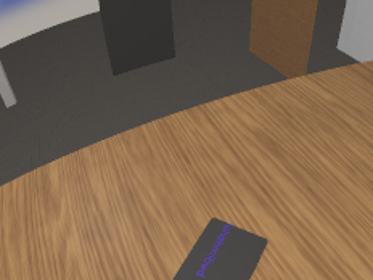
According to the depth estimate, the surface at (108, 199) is 0.285 meters from the camera.
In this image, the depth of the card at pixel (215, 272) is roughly 0.211 meters.
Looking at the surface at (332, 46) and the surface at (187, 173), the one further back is the surface at (332, 46).
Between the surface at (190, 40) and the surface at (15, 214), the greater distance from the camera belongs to the surface at (190, 40).
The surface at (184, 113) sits 0.373 meters from the camera.
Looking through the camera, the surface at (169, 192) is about 0.280 meters away.
